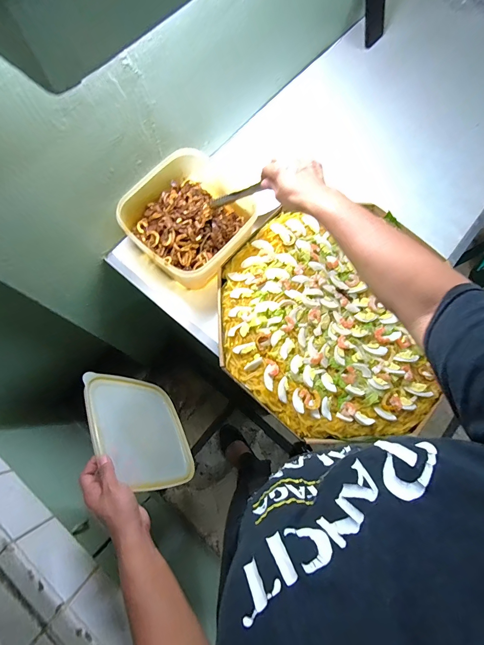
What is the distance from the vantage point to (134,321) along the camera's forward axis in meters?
1.201

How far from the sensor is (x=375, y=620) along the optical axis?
0.176 m

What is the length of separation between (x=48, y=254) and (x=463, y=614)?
2.074 feet

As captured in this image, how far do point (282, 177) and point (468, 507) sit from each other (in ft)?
1.407

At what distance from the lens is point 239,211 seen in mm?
664

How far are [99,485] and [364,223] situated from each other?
499 millimetres

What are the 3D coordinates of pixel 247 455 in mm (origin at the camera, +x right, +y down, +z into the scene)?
(18, 474, 1143)

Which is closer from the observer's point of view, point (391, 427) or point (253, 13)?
point (391, 427)

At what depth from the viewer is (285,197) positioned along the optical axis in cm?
47.1

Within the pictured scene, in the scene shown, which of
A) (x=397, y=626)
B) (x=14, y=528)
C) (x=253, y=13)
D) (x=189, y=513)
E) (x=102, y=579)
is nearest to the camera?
(x=397, y=626)

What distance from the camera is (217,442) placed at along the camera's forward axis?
125.0cm

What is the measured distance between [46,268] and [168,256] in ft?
0.695

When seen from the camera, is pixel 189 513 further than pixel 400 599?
Yes

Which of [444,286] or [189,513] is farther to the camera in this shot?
[189,513]

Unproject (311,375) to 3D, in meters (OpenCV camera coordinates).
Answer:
(0.121, 0.092, 0.561)

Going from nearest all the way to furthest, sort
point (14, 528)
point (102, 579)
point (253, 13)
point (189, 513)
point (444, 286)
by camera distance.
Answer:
1. point (444, 286)
2. point (14, 528)
3. point (102, 579)
4. point (253, 13)
5. point (189, 513)

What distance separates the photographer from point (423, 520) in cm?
20.8

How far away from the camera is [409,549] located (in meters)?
0.199

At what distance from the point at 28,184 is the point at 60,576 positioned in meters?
0.549

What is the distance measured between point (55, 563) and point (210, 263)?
20.60 inches

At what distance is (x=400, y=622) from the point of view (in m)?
0.170

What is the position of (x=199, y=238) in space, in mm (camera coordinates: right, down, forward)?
(-84, -165, 629)

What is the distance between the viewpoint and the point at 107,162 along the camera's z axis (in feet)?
1.656
